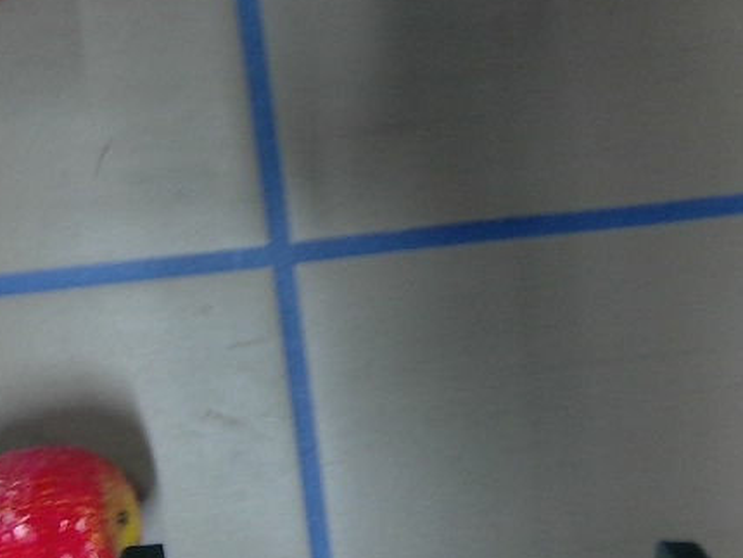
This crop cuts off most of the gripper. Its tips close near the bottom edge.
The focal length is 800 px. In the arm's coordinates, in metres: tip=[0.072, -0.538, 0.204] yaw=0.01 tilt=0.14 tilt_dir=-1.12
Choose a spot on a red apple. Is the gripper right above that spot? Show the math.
Red apple: at (33, 531)
Going straight down, the gripper lands at: (352, 290)
Gap right in the picture ≈ -0.135 m
Gap up in the picture ≈ -0.086 m
Picture right, in the arm's axes = (cos(yaw), sin(yaw)) = (cos(0.01), sin(0.01)) = (1.000, 0.010)
Picture up, in the arm's axes = (-sin(yaw), cos(yaw)) = (-0.010, 1.000)
Move = gap right × picture right + gap up × picture up = -0.135 × (1.000, 0.010) + (-0.086) × (-0.010, 1.000) = (-0.134, -0.087) m
Goal = tip + move = (0.072, -0.538) + (-0.134, -0.087) = (-0.062, -0.625) m
Length of the move = √((-0.134)² + (-0.087)²) = 0.160 m
Lined up (within 0.02 m)? 0.160 ≥ 0.02, so no
